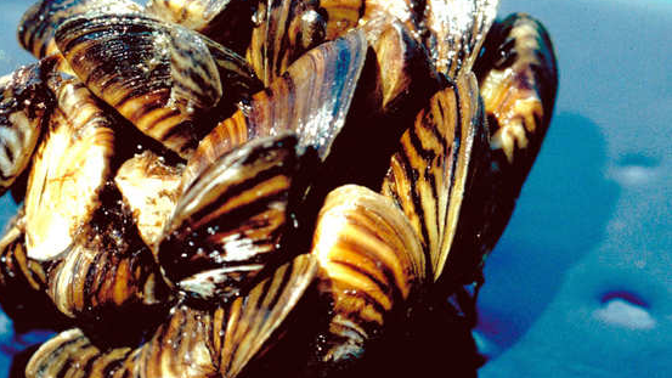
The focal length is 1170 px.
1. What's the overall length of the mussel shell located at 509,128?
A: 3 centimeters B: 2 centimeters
A
